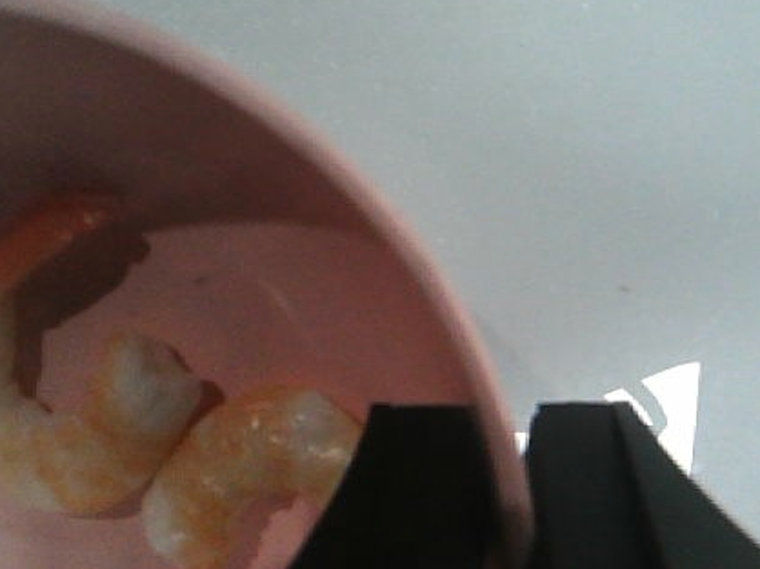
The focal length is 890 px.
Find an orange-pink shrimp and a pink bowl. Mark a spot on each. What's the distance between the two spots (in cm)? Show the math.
Orange-pink shrimp: pixel (279, 440), depth ≈ 15.2 cm
Pink bowl: pixel (279, 273), depth ≈ 15.7 cm
Gap in the image plane ≈ 2.8 cm
Depth gap = 15.7 - 15.2 = 0.5 cm
Total distance = √(gap in the image plane² + depth gap²) = √(2.8² + 0.5²) = 2.8 cm
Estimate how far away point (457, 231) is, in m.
0.159
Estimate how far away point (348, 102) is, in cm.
15.5
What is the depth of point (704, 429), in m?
0.167
